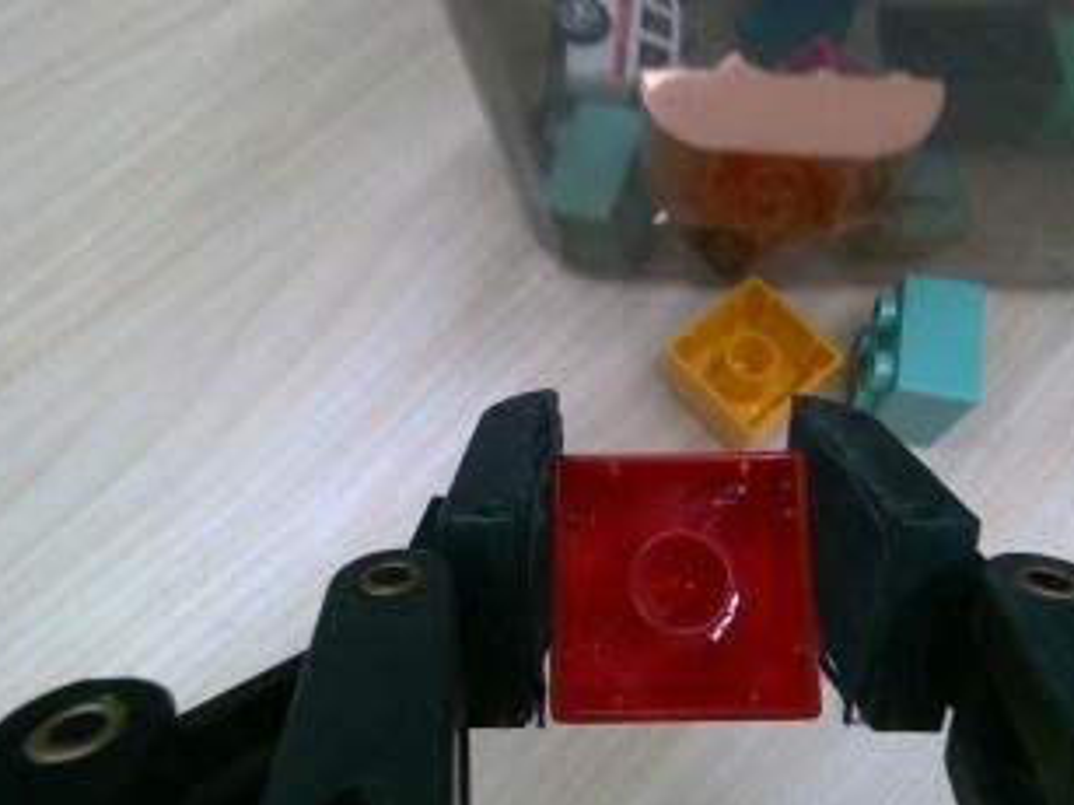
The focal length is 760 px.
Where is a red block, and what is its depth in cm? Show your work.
Location: (683, 614)
Opposite edges: (683, 456), (683, 719)
Size in pixels = 719 - 456 = 263 px
True size ≈ 3.0 cm
Depth = focal length * true size / size in pixels = 760 * 3.0 / 263 = 8.7 cm
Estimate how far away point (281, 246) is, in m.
0.233
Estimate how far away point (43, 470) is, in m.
0.210
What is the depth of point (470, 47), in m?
0.145
